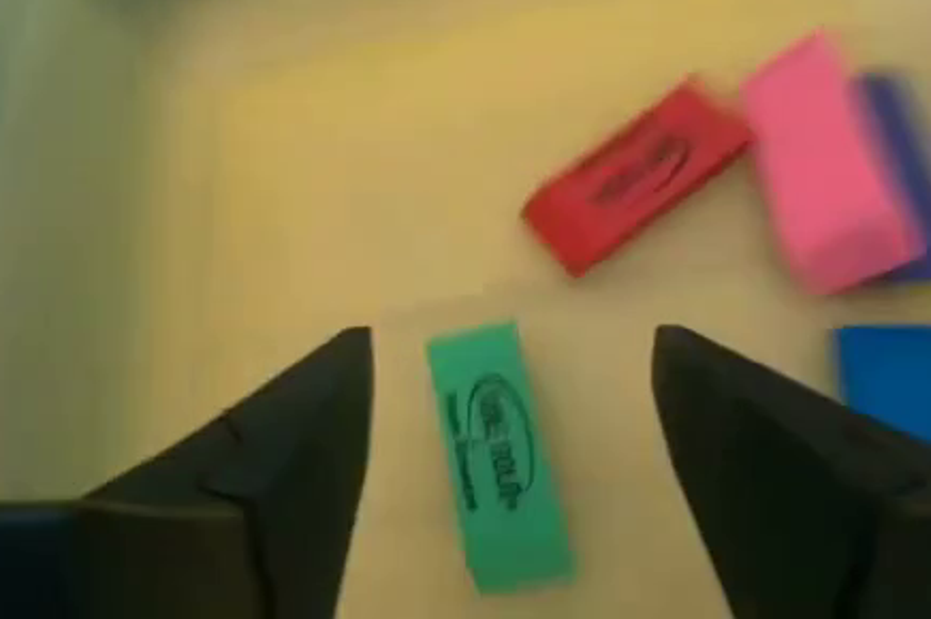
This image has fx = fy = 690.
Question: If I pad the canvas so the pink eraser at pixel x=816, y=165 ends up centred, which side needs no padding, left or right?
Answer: Left.

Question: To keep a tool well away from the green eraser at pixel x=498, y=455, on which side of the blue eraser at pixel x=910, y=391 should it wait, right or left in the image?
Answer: Right.

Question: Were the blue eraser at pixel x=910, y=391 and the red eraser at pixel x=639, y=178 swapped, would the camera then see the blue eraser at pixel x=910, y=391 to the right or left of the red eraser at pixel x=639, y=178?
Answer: Left.

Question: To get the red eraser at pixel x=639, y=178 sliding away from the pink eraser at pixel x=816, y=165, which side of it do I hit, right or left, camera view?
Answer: Right.

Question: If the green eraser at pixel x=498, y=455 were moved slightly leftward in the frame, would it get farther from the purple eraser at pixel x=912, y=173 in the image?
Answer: Yes.

